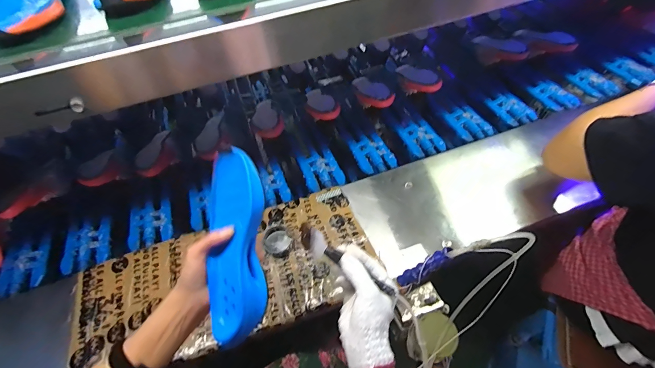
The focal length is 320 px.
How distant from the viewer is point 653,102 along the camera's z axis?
23.38 inches

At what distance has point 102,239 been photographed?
0.717 m

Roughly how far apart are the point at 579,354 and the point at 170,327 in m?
0.857

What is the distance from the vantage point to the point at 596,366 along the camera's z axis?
2.292 ft

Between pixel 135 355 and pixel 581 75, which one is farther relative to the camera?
pixel 581 75

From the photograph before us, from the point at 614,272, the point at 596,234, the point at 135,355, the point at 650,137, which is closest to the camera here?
the point at 135,355

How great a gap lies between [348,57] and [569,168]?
2.159 feet

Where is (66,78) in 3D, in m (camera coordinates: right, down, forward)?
(-0.330, -0.134, 0.405)

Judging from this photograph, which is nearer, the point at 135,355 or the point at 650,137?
the point at 135,355

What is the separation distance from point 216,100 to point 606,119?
0.914 m

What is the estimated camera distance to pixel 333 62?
0.996 meters

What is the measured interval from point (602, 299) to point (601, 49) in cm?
96.0

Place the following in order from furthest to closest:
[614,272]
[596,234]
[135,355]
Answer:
[596,234], [614,272], [135,355]

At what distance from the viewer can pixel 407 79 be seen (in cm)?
84.8

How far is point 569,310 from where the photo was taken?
757mm

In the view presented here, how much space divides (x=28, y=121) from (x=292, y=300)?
473mm

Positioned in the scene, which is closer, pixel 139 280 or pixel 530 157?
pixel 139 280

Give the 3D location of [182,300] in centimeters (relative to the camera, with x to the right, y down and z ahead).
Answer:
(-18.7, 15.1, 41.3)

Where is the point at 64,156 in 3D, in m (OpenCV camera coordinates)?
(-0.691, -0.073, 0.841)

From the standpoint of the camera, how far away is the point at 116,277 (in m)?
0.627

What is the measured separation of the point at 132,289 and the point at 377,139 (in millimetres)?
648

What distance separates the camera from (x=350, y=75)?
39.40 inches

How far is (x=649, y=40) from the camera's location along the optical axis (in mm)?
1019
